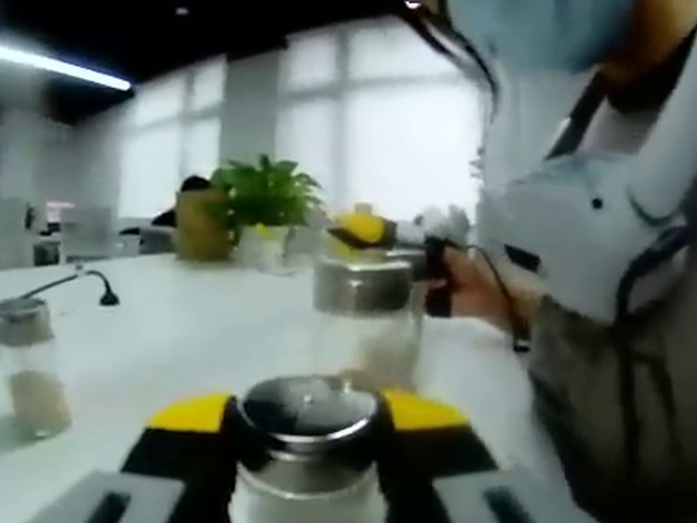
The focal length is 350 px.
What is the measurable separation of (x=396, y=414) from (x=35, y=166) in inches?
218.87

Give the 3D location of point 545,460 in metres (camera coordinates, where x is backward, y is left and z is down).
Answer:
(-0.172, -0.134, 0.131)

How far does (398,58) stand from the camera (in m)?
2.47

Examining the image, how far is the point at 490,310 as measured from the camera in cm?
39.7

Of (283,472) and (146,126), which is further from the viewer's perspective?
(146,126)

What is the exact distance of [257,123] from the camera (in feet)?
9.73

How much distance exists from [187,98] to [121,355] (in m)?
3.80

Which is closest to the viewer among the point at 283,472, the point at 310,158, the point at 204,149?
the point at 283,472

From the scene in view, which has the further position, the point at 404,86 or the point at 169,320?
the point at 404,86

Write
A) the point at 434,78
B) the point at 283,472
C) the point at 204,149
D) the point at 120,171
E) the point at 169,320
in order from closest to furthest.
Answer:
the point at 283,472 < the point at 169,320 < the point at 434,78 < the point at 204,149 < the point at 120,171

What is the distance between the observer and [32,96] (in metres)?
2.80

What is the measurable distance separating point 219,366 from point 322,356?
178mm

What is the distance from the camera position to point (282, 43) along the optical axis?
108.64 inches

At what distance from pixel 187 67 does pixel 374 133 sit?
241.0cm

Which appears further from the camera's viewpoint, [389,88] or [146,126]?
[146,126]

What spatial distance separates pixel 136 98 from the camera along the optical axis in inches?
137.18

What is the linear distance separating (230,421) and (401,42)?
119.74 inches

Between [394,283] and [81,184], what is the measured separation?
570.3 cm

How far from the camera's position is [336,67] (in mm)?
2650

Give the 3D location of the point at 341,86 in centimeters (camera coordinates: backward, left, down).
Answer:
(-266.4, 2.6, -147.5)

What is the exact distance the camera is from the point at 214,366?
314mm

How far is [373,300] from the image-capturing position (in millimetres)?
177

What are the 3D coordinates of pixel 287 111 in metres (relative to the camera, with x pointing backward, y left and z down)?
(-2.856, 0.528, -1.345)
